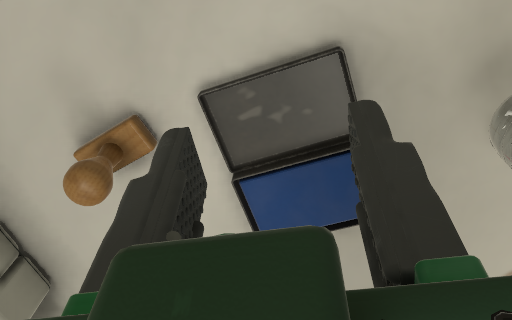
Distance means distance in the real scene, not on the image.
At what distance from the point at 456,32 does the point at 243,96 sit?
0.152 m

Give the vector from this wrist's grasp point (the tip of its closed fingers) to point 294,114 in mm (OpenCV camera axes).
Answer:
(23, -29, 158)

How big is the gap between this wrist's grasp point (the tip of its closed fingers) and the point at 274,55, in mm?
157

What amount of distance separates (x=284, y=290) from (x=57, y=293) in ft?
1.490

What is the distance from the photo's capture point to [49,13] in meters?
0.296

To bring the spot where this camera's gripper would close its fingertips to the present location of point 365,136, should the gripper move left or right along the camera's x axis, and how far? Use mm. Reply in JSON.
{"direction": "right", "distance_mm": 27}

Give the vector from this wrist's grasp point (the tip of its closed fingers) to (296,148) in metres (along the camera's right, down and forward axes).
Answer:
(0.026, -0.004, 0.172)

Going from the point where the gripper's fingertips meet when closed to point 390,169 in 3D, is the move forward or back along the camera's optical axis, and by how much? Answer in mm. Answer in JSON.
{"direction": "back", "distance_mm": 48}

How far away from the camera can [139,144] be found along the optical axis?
0.322m

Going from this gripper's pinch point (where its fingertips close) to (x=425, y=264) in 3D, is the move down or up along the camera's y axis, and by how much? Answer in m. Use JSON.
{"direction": "down", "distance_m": 0.026}

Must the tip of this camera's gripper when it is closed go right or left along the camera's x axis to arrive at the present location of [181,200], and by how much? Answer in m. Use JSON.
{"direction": "left", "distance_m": 0.030}

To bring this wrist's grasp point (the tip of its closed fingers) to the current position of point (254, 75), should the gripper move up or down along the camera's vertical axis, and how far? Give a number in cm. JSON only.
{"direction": "up", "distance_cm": 5.5}

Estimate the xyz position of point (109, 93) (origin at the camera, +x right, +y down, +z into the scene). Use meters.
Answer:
(-0.112, -0.051, 0.322)

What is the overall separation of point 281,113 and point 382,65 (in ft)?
0.261

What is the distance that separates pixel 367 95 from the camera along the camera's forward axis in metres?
0.308

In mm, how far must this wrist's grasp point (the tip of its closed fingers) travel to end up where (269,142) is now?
171

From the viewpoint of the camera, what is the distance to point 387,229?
95 mm

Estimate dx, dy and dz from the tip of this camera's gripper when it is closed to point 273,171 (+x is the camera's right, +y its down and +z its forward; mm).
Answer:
(8, 14, 173)

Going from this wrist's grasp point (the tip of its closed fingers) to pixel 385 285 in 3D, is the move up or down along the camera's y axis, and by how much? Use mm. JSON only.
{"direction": "down", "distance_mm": 38}

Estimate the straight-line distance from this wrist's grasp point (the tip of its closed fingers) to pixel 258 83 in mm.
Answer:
157
